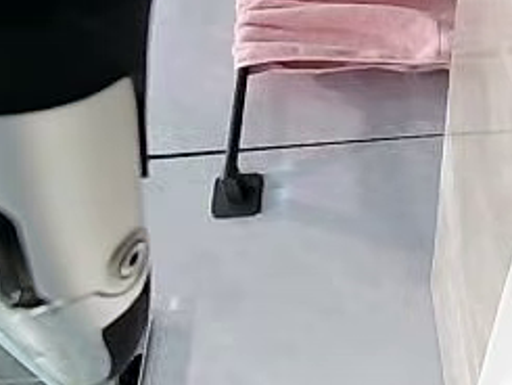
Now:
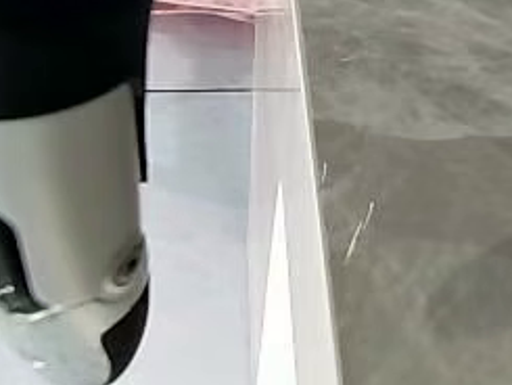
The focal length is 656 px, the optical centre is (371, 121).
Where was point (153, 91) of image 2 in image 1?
[330, 142]
